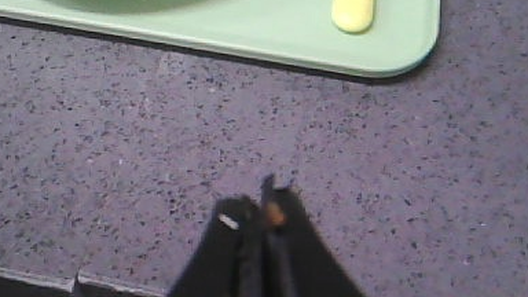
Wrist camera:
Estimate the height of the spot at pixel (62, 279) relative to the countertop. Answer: ~0mm
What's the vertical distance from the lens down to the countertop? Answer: ~277mm
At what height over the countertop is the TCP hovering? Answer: ~165mm
